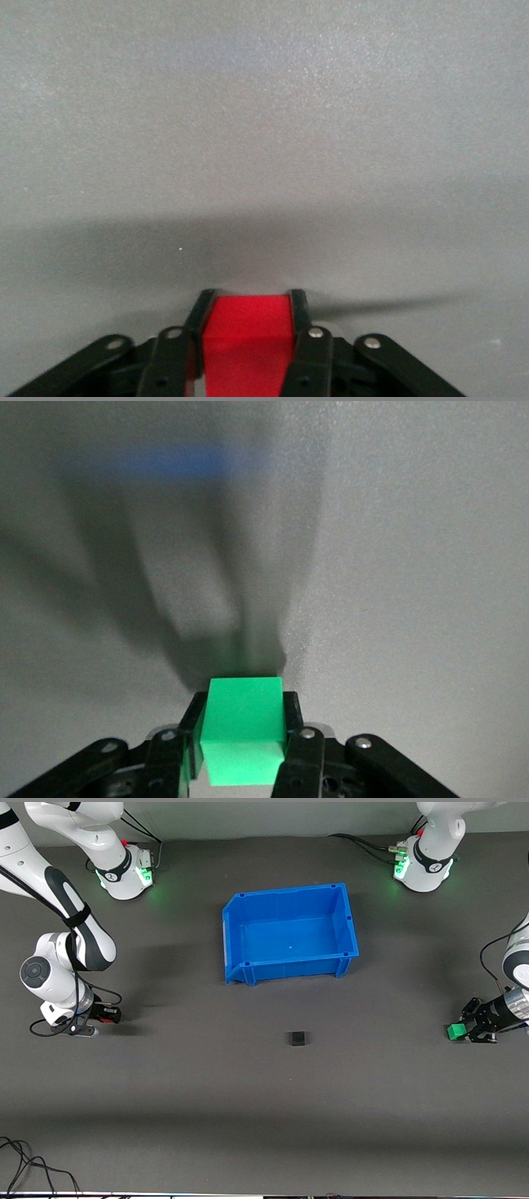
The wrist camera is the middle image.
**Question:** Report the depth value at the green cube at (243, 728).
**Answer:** 13.2 cm.

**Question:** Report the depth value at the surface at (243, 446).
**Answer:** 10.2 cm.

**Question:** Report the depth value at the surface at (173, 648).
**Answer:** 14.2 cm.

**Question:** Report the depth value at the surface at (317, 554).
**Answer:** 12.6 cm.

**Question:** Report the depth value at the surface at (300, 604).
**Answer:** 13.8 cm.

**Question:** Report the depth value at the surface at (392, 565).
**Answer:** 13.4 cm.

